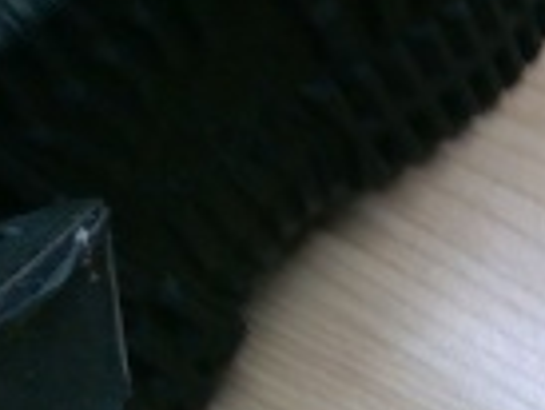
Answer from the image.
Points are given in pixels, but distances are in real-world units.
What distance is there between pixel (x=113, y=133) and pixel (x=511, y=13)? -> roughly 3.8 in
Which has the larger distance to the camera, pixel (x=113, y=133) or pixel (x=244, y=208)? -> pixel (x=244, y=208)
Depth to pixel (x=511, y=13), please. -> roughly 7.4 in
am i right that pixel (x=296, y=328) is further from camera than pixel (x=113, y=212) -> yes
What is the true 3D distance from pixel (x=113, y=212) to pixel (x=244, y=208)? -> roughly 1.1 in
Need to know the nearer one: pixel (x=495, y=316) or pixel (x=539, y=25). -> pixel (x=495, y=316)
